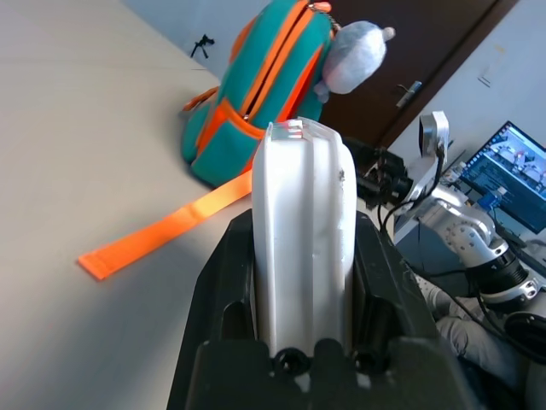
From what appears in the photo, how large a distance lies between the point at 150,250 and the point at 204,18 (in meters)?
2.485

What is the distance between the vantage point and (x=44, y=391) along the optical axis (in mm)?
189

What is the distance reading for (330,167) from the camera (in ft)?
0.285

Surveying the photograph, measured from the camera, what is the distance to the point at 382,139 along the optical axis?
234.8 cm

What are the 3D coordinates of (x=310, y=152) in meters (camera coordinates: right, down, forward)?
(0.010, -0.014, 0.088)

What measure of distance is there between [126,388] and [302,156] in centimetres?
20.8

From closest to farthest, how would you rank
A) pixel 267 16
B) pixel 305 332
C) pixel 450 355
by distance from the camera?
pixel 450 355 → pixel 305 332 → pixel 267 16

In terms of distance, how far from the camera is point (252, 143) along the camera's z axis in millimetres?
405

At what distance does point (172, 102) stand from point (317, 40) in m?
0.292

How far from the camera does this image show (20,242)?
242 mm

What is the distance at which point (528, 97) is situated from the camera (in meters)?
2.028

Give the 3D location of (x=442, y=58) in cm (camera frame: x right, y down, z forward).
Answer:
(104.6, -92.6, 207.6)

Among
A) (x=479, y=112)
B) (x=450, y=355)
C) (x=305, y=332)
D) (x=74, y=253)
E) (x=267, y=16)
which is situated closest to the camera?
(x=450, y=355)

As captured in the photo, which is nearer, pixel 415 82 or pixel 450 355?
pixel 450 355

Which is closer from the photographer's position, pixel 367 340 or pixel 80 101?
pixel 367 340

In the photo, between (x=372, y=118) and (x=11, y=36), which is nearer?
(x=11, y=36)

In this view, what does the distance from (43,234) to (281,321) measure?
247 millimetres

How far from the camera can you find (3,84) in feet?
1.165

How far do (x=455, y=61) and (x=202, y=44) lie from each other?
1702 mm

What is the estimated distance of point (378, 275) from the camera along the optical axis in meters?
0.083

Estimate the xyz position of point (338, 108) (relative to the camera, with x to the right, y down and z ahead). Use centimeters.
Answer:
(44.8, -69.5, 235.4)

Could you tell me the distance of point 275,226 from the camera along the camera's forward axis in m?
0.088

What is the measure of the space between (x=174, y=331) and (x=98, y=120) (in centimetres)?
28.5
